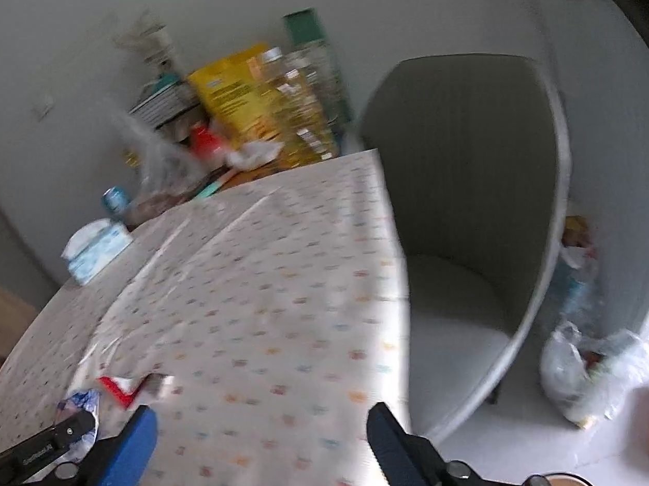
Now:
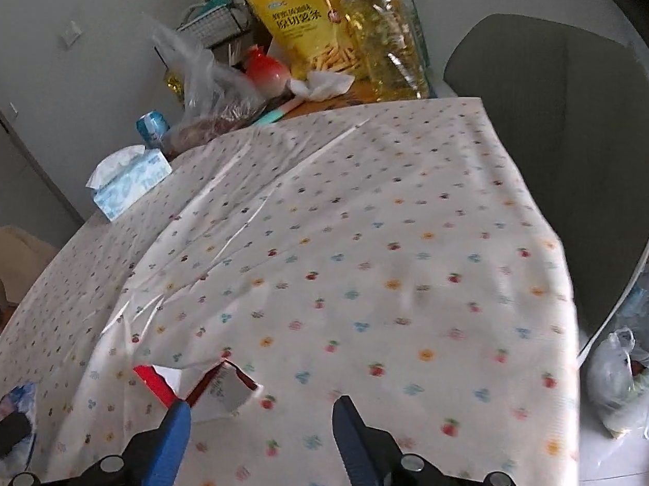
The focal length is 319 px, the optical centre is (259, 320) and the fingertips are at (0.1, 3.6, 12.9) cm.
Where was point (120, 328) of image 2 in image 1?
[91, 361]
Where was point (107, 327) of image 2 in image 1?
[82, 361]
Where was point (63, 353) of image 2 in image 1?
[50, 384]
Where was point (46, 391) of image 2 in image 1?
[37, 411]
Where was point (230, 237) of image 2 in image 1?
[166, 293]
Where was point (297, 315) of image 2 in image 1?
[200, 339]
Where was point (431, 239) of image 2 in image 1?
[292, 277]
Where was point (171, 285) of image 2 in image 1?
[127, 329]
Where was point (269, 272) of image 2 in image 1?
[187, 314]
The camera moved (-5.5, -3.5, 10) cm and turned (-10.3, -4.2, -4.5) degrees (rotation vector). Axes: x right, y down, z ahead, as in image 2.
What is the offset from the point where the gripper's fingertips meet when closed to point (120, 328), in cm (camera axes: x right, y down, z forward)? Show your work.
In image 1: (91, 361)
Lens distortion: too large to triangulate
Estimated depth ≈ 24.7 cm
Right of the camera ≈ -11.5 cm
Down from the camera ≈ 0.7 cm
From the fingertips = (right, down, depth) - fingertips = (-11.5, 0.7, 24.7) - (0.1, 3.6, 12.9) = (-11.6, -2.9, 11.8) cm
Between the fingers? no
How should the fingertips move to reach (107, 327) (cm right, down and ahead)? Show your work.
In image 1: (82, 361)
Lens distortion: too large to triangulate
Estimated depth ≈ 24.8 cm
Right of the camera ≈ -12.9 cm
Down from the camera ≈ 0.6 cm
From the fingertips = (right, down, depth) - fingertips = (-12.9, 0.6, 24.8) - (0.1, 3.6, 12.9) = (-13.0, -3.0, 11.9) cm
Between the fingers? no
